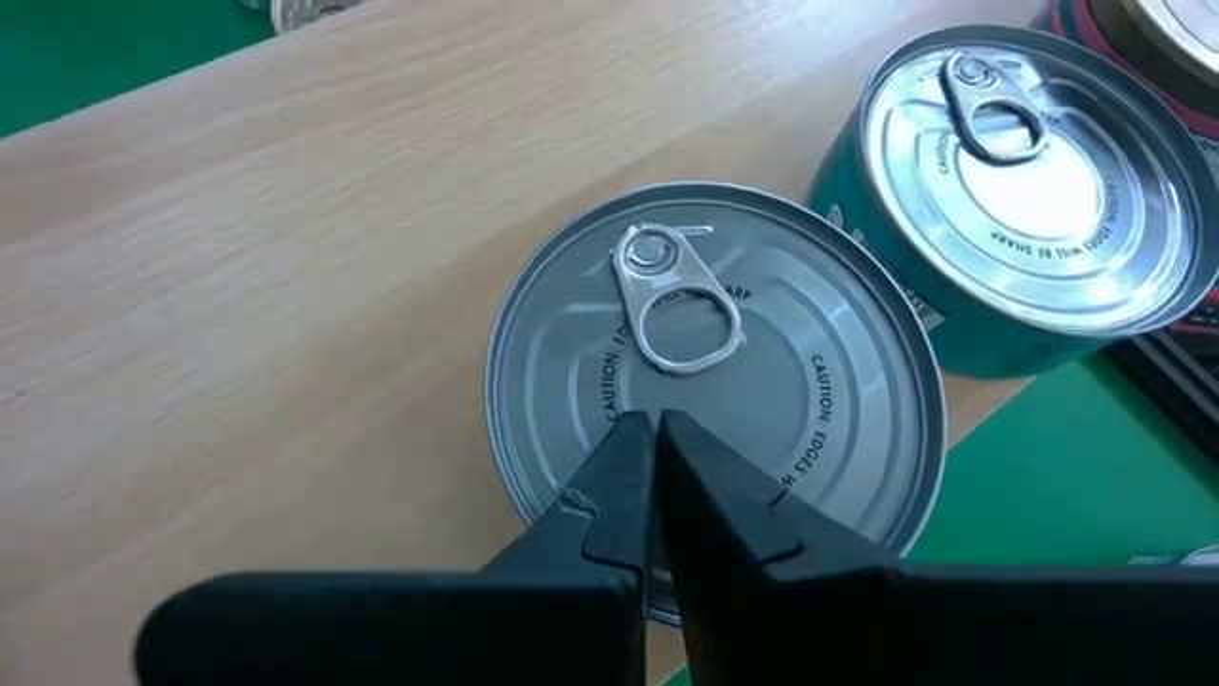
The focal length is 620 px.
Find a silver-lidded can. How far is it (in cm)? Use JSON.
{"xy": [802, 374], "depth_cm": 11.6}
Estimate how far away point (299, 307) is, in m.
0.145
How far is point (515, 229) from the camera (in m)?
0.158
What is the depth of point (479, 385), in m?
0.142
